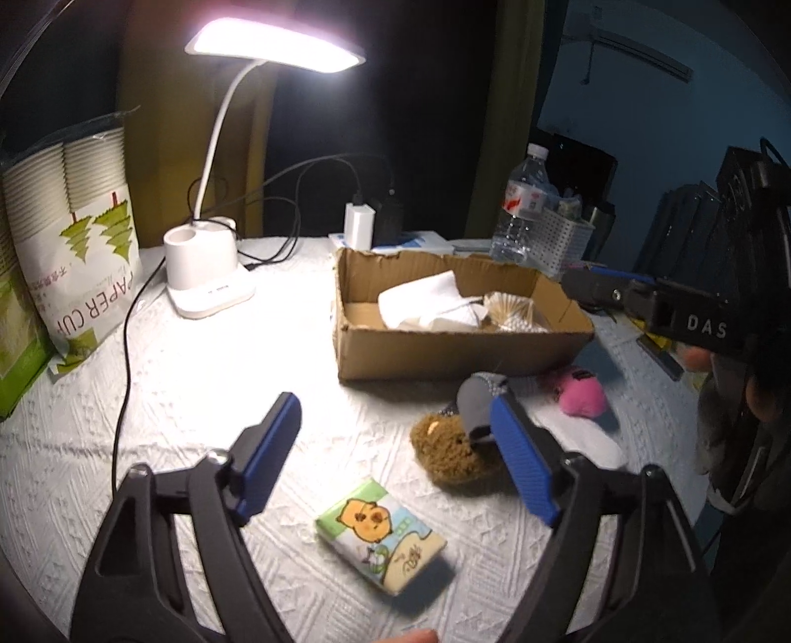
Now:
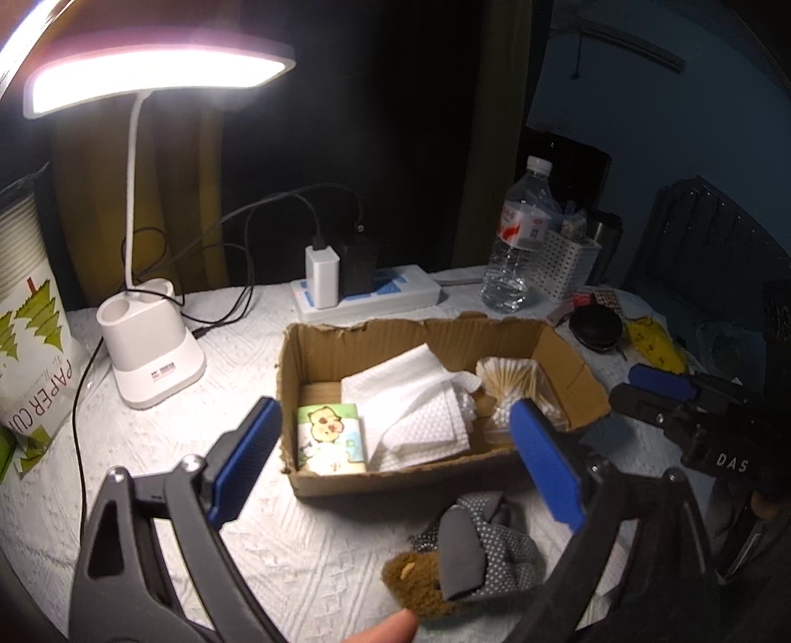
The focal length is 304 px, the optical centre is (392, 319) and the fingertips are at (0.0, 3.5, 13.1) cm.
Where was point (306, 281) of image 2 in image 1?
[344, 233]
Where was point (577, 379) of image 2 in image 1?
[566, 313]
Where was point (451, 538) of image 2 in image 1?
[470, 393]
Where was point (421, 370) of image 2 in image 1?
[442, 290]
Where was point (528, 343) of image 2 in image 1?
[526, 286]
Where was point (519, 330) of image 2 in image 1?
[518, 273]
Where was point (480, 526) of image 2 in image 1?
[492, 387]
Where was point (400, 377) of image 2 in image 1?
[426, 291]
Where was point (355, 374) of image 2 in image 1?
[391, 288]
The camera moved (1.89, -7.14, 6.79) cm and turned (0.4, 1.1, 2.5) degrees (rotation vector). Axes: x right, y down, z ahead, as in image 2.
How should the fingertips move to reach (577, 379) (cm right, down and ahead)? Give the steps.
Match in image 1: (566, 313)
Lens distortion: too large to triangulate
Depth by eye ≈ 24.9 cm
Right of the camera ≈ 17.8 cm
Down from the camera ≈ 5.8 cm
From the fingertips = (right, down, depth) - fingertips = (17.8, 5.8, 24.9) - (0.0, 3.5, 13.1) = (17.8, 2.3, 11.8) cm
Would closing now pinch that exact spot? no
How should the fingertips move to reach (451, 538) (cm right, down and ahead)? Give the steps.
Match in image 1: (470, 393)
Lens distortion: too large to triangulate
Depth by eye ≈ 13.4 cm
Right of the camera ≈ 3.3 cm
Down from the camera ≈ 12.1 cm
From the fingertips = (right, down, depth) - fingertips = (3.3, 12.1, 13.4) - (0.0, 3.5, 13.1) = (3.3, 8.6, 0.3) cm
Would closing now pinch that exact spot? no
